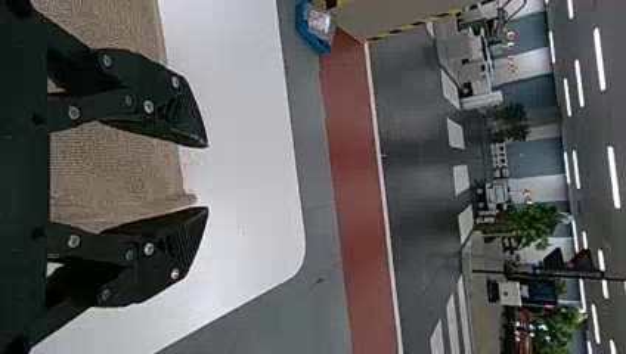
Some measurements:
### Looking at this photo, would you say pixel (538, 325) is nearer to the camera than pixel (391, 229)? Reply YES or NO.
NO.

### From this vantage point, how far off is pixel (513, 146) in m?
It's 13.34 m away.

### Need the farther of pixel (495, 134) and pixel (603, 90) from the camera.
Pixel (495, 134) is the farther one.

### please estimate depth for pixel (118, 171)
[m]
Looks like 0.25 m.

